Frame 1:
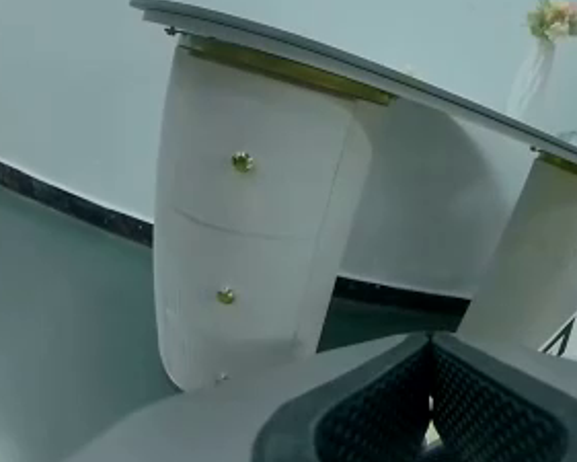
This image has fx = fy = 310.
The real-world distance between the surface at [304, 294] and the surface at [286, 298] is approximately 3.9 centimetres.
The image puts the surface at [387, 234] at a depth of 100.0 centimetres.
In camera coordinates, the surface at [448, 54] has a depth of 72.9 centimetres.
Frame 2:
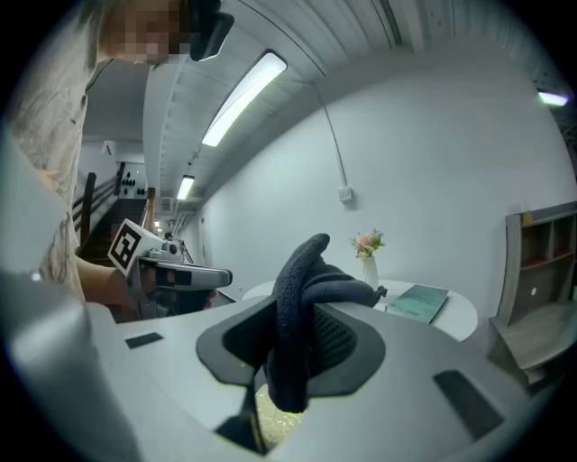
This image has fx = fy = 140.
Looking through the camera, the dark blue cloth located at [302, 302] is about 9.1 centimetres away.
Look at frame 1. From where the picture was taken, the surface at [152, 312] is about 94.4 centimetres away.
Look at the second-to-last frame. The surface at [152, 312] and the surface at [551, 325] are 105.9 centimetres apart.
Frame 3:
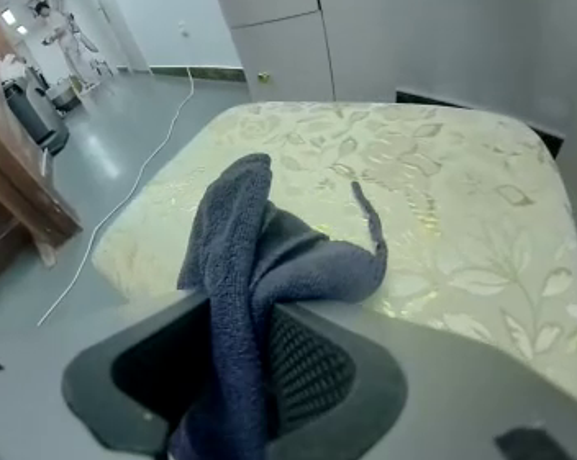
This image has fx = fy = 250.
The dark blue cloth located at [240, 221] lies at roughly 10.5 centimetres from the camera.
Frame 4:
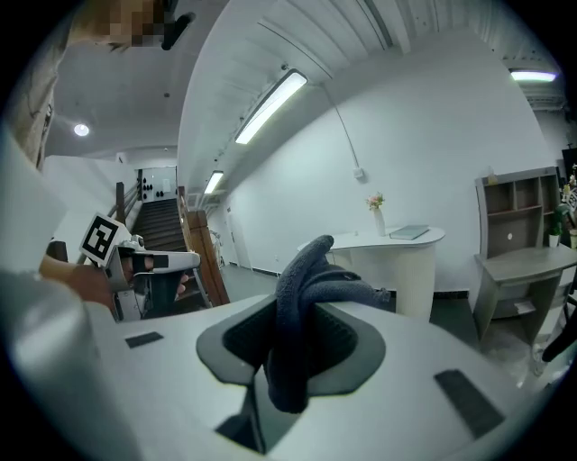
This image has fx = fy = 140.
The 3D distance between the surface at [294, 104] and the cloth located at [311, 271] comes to 234.0 centimetres.
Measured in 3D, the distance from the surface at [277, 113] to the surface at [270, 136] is 39.9 centimetres.
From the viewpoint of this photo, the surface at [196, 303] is 148.8 centimetres away.
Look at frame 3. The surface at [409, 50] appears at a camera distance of 65.3 centimetres.
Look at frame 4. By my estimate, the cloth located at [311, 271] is 10.4 centimetres from the camera.
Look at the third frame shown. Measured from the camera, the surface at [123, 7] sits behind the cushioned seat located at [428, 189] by 125.9 centimetres.
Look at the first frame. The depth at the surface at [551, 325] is 55.7 centimetres.
